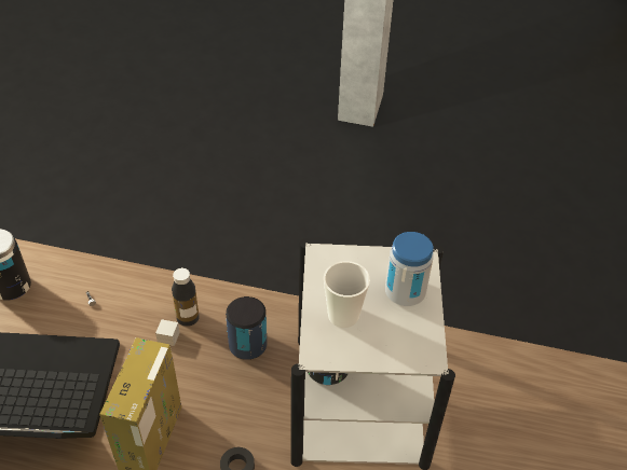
Q: From the camera's point of view, is the bottle at column 185, row 298 more than 2.7 feet away? Reply YES or NO.
A: YES
Q: From the camera's point of view, is the block at column 167, row 332 more than 3 feet away? Reply YES or NO.
A: YES
Q: From the camera's point of view, is the cup at column 345, row 284 more than 6 feet away? Reply YES or NO.
A: NO
Q: From the camera's point of view, is the spot at column 359, row 24 more than 5 feet away? Reply YES or NO.
A: YES
Q: From the camera's point of view, is the spot at column 257, row 348 more than 7.5 feet away? Reply YES or NO.
A: NO
